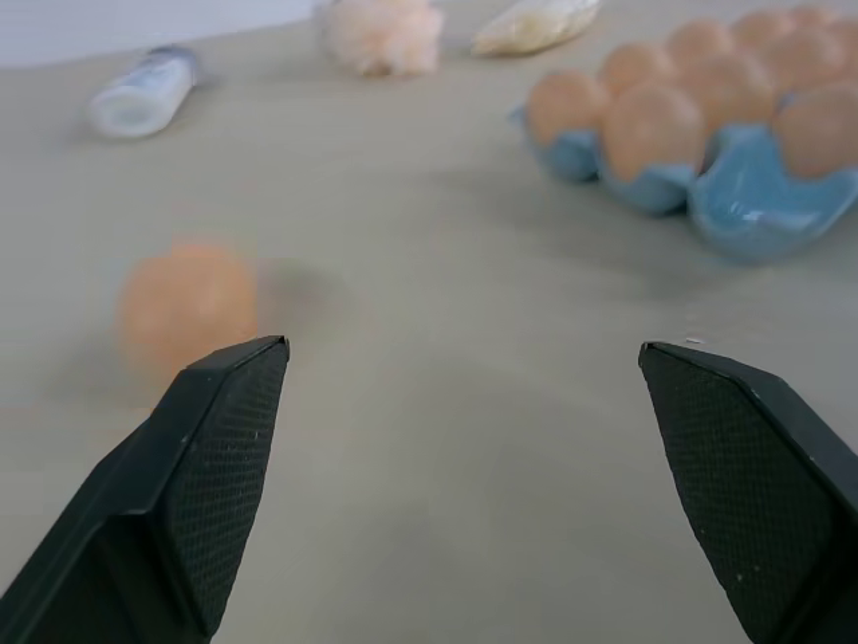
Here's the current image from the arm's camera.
How much jaw opening does the egg @ (653, 126) require? Use inches.

1.7 in

